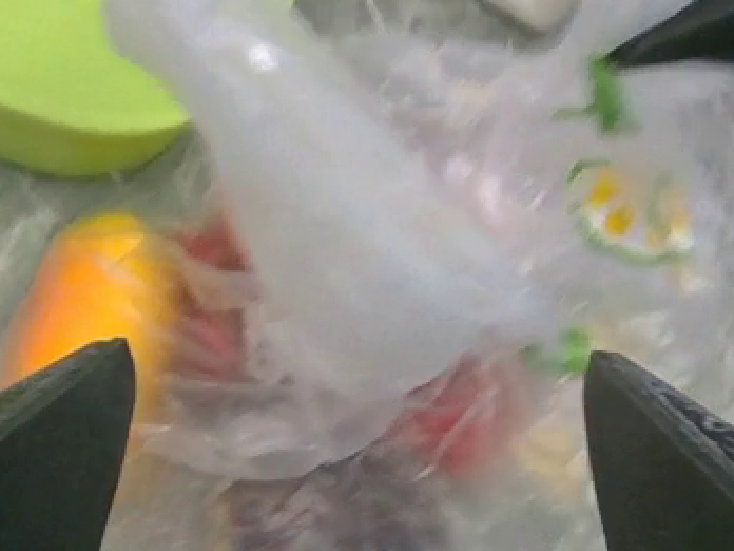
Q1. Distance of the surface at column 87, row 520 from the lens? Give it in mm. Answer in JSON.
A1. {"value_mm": 130}

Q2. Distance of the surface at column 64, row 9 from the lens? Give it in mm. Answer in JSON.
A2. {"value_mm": 433}

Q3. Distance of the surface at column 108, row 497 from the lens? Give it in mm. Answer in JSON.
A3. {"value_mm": 141}

